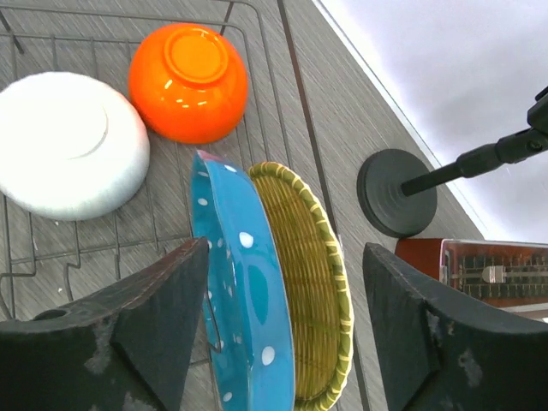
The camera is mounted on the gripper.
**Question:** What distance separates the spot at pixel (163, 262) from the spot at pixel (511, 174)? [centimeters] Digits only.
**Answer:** 45.8

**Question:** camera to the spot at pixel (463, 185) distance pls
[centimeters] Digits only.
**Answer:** 48.3

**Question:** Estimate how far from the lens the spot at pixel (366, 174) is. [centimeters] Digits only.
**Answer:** 42.6

